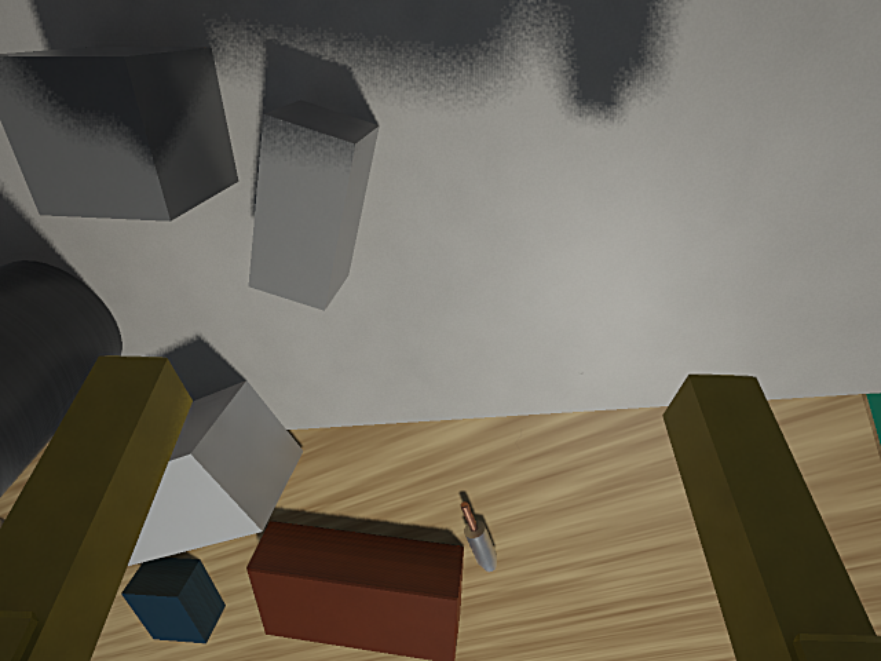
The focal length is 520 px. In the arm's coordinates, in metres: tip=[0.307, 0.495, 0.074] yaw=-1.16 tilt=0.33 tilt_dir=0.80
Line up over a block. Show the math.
Block: at (309, 201)
Where the gripper would land: (469, 228)
Error right in the picture ≈ -0.046 m
Error up in the picture ≈ 0.016 m
Picture right, in the arm's axes = (cos(yaw), sin(yaw)) = (cos(-1.16), sin(-1.16)) = (0.399, -0.917)
Picture up, in the arm's axes = (-sin(yaw), cos(yaw)) = (0.917, 0.399)
Move = error right * picture right + error up * picture up = -0.046 * (0.399, -0.917) + 0.016 * (0.917, 0.399) = (-0.004, 0.049) m
Target = tip + move = (0.307, 0.495) + (-0.004, 0.049) = (0.303, 0.544) m
Length of the move = sqrt((-0.004)^2 + 0.049^2) = 0.049 m
Lined up to begin with (within 0.02 m)? 0.049 >= 0.02, so no
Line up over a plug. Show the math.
Plug: at (479, 540)
Where the gripper would land: (469, 228)
Error right in the picture ≈ 0.015 m
Error up in the picture ≈ -0.155 m
Picture right, in the arm's axes = (cos(yaw), sin(yaw)) = (cos(-1.16), sin(-1.16)) = (0.399, -0.917)
Picture up, in the arm's axes = (-sin(yaw), cos(yaw)) = (0.917, 0.399)
Move = error right * picture right + error up * picture up = 0.015 * (0.399, -0.917) + (-0.155) * (0.917, 0.399) = (-0.136, -0.076) m
Target = tip + move = (0.307, 0.495) + (-0.136, -0.076) = (0.171, 0.419) m
Length of the move = sqrt((-0.136)^2 + (-0.076)^2) = 0.156 m
Lined up to begin with (within 0.02 m)? 0.156 >= 0.02, so no
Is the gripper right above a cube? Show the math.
Cube: at (117, 130)
Where the gripper would land: (469, 228)
Error right in the picture ≈ -0.091 m
Error up in the picture ≈ 0.035 m
Picture right, in the arm's axes = (cos(yaw), sin(yaw)) = (cos(-1.16), sin(-1.16)) = (0.399, -0.917)
Picture up, in the arm's axes = (-sin(yaw), cos(yaw)) = (0.917, 0.399)
Move = error right * picture right + error up * picture up = -0.091 * (0.399, -0.917) + 0.035 * (0.917, 0.399) = (-0.004, 0.097) m
Target = tip + move = (0.307, 0.495) + (-0.004, 0.097) = (0.303, 0.592) m
Length of the move = sqrt((-0.004)^2 + 0.097^2) = 0.097 m
Lined up (within 0.02 m)? 0.097 >= 0.02, so no
